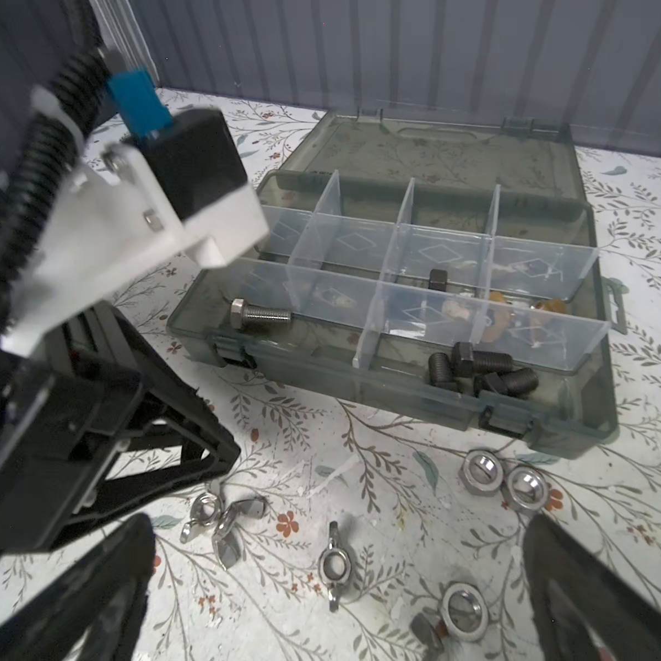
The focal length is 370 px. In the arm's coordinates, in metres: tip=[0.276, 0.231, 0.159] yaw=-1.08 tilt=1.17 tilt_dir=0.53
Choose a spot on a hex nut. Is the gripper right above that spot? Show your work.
Hex nut: at (464, 612)
Spot straight below the gripper: (361, 599)
Offset right in the picture ≈ 0.054 m
Offset up in the picture ≈ -0.007 m
Picture right, in the arm's axes = (cos(yaw), sin(yaw)) = (cos(-1.08), sin(-1.08)) = (0.471, -0.882)
Picture up, in the arm's axes = (-sin(yaw), cos(yaw)) = (0.882, 0.471)
Move = offset right × picture right + offset up × picture up = 0.054 × (0.471, -0.882) + (-0.007) × (0.882, 0.471) = (0.019, -0.051) m
Target = tip + move = (0.276, 0.231) + (0.019, -0.051) = (0.295, 0.180) m
Length of the move = √(0.019² + (-0.051)²) = 0.054 m
Lined up (within 0.02 m)? 0.054 ≥ 0.02, so no
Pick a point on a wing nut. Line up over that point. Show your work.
Wing nut: at (337, 563)
Spot straight below the gripper: (361, 599)
Offset right in the picture ≈ -0.014 m
Offset up in the picture ≈ 0.016 m
Picture right, in the arm's axes = (cos(yaw), sin(yaw)) = (cos(-1.08), sin(-1.08)) = (0.471, -0.882)
Picture up, in the arm's axes = (-sin(yaw), cos(yaw)) = (0.882, 0.471)
Move = offset right × picture right + offset up × picture up = -0.014 × (0.471, -0.882) + 0.016 × (0.882, 0.471) = (0.008, 0.020) m
Target = tip + move = (0.276, 0.231) + (0.008, 0.020) = (0.284, 0.251) m
Length of the move = √(0.008² + 0.020²) = 0.022 m
Lined up to begin with (within 0.02 m)? 0.022 ≥ 0.02, so no
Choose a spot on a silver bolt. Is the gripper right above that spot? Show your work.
Silver bolt: at (261, 314)
Spot straight below the gripper: (361, 599)
Offset right in the picture ≈ -0.075 m
Offset up in the picture ≈ 0.184 m
Picture right, in the arm's axes = (cos(yaw), sin(yaw)) = (cos(-1.08), sin(-1.08)) = (0.471, -0.882)
Picture up, in the arm's axes = (-sin(yaw), cos(yaw)) = (0.882, 0.471)
Move = offset right × picture right + offset up × picture up = -0.075 × (0.471, -0.882) + 0.184 × (0.882, 0.471) = (0.127, 0.153) m
Target = tip + move = (0.276, 0.231) + (0.127, 0.153) = (0.403, 0.384) m
Length of the move = √(0.127² + 0.153²) = 0.199 m
Lined up (within 0.02 m)? 0.199 ≥ 0.02, so no
